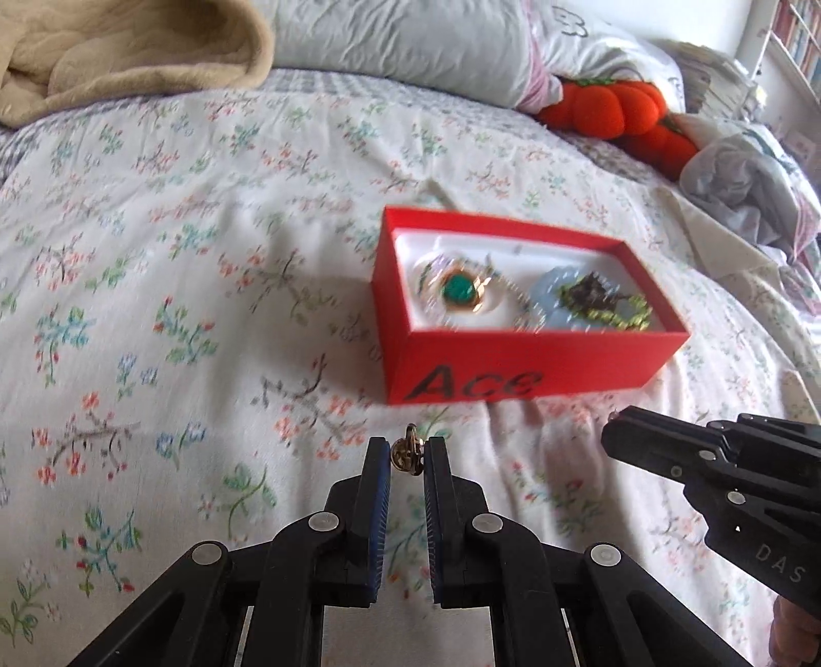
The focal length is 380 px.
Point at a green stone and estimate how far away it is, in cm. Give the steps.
Location: (457, 290)
Opposite edges: (443, 283), (476, 296)
Apparent span = √((476 − 443)² + (296 − 283)²) = 35 px
True span ≈ 1.8 cm
Depth = focal length × true span / apparent span = 380 × 1.8 / 35 = 19.5 cm
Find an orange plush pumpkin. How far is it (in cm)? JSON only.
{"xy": [603, 110], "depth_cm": 63.4}
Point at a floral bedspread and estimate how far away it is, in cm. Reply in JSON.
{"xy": [192, 371], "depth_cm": 16.2}
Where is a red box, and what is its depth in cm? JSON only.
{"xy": [429, 364], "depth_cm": 16.3}
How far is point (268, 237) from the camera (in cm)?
24.1
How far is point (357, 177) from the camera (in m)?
0.361
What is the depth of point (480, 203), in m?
0.362
